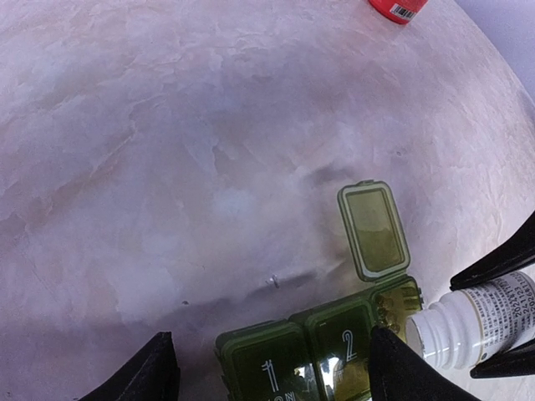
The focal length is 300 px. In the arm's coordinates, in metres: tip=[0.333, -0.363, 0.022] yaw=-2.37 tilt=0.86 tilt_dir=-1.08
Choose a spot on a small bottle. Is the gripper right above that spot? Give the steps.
Small bottle: pixel (478, 322)
Spot straight below the gripper: (272, 346)
Gap right in the image ≈ 0.066 m
Gap up in the image ≈ 0.002 m
Image right, in the arm's axes = (cos(yaw), sin(yaw)) = (cos(-2.37), sin(-2.37)) = (-0.717, -0.697)
Image up, in the arm's axes = (-sin(yaw), cos(yaw)) = (0.697, -0.717)
Move = gap right × image right + gap up × image up = 0.066 × (-0.717, -0.697) + 0.002 × (0.697, -0.717) = (-0.046, -0.047) m
Goal = tip + move = (0.333, -0.363) + (-0.046, -0.047) = (0.287, -0.410) m
Distance to move = √((-0.046)² + (-0.047)²) = 0.066 m
Lined up (within 0.02 m)? 0.066 ≥ 0.02, so no
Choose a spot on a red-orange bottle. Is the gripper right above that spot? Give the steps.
Red-orange bottle: pixel (399, 12)
Spot straight below the gripper: (272, 346)
Gap right in the image ≈ 0.131 m
Gap up in the image ≈ 0.255 m
Image right, in the arm's axes = (cos(yaw), sin(yaw)) = (cos(-2.37), sin(-2.37)) = (-0.717, -0.697)
Image up, in the arm's axes = (-sin(yaw), cos(yaw)) = (0.697, -0.717)
Move = gap right × image right + gap up × image up = 0.131 × (-0.717, -0.697) + 0.255 × (0.697, -0.717) = (0.084, -0.274) m
Goal = tip + move = (0.333, -0.363) + (0.084, -0.274) = (0.417, -0.637) m
Distance to move = √(0.084² + (-0.274)²) = 0.287 m
Lined up (within 0.02 m)? 0.287 ≥ 0.02, so no
